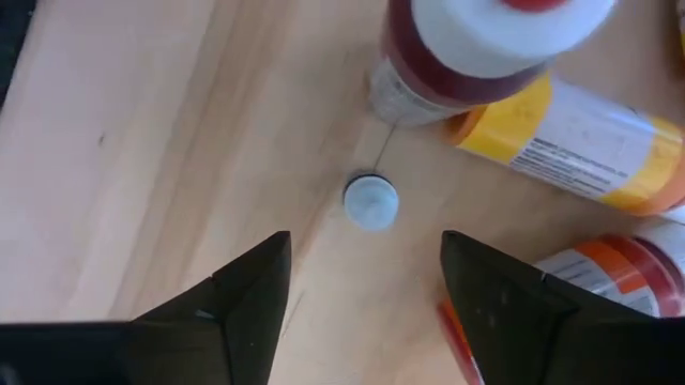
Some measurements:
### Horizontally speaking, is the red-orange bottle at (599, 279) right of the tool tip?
Yes

